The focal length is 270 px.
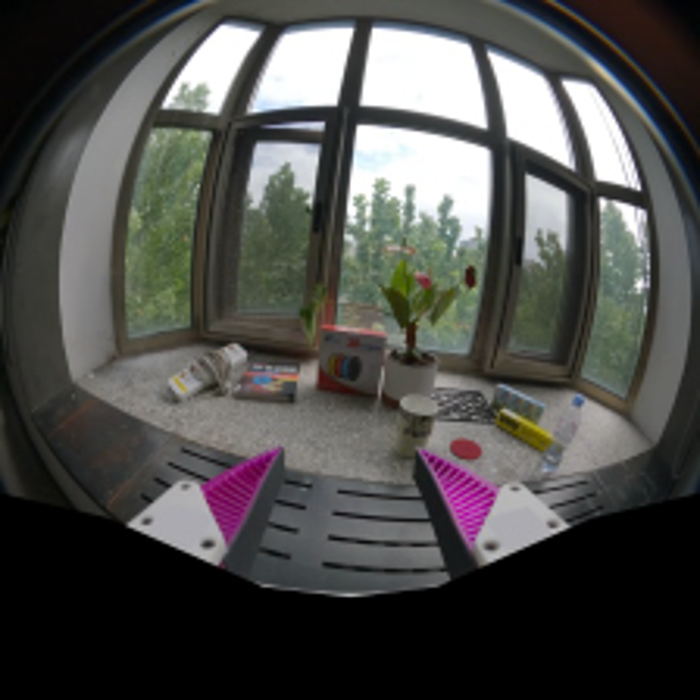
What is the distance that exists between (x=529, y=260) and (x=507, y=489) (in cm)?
128.1

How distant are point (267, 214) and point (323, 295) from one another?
0.56 m

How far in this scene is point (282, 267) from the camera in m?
1.14

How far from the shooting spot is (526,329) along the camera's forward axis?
112.1 centimetres

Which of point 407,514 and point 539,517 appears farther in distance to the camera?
point 407,514

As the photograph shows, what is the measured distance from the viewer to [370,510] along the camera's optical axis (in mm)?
444

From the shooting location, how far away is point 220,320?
3.868 feet

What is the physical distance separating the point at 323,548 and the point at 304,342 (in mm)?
853

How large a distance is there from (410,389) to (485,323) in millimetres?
580

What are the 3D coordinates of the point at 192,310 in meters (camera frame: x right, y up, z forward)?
(-0.775, 0.187, 1.170)

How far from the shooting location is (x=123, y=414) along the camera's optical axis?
56.3cm

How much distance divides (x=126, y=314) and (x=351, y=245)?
3.477 ft

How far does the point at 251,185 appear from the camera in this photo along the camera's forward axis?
1.03m

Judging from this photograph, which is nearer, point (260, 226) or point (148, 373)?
point (148, 373)

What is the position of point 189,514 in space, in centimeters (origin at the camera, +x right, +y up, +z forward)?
(-5.9, -6.0, 7.2)

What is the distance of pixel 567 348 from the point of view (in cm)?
107.3

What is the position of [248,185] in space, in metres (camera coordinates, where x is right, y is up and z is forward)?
(-0.471, 0.752, 1.031)

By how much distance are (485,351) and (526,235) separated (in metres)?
0.58

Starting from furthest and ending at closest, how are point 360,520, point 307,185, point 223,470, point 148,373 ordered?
point 307,185 → point 148,373 → point 223,470 → point 360,520

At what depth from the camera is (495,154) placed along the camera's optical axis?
871mm

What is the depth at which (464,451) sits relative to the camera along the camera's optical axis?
0.63 m

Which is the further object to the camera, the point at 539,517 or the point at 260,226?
the point at 260,226

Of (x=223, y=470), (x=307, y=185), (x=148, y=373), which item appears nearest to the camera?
(x=223, y=470)
